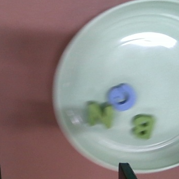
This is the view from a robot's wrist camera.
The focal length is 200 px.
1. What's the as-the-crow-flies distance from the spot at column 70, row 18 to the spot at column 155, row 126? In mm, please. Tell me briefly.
approx 164 millimetres
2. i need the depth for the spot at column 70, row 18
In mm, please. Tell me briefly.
Looks like 221 millimetres.
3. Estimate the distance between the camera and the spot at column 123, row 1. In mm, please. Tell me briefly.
About 218 millimetres.
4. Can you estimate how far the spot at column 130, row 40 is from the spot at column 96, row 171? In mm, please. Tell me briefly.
Straight line: 181 millimetres.
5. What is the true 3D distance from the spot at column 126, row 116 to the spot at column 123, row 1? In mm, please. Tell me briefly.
Approximately 131 millimetres.
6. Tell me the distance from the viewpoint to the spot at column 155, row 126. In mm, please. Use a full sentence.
The camera is 252 millimetres from the spot at column 155, row 126.
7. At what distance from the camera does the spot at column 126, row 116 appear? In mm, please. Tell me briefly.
Around 248 millimetres.
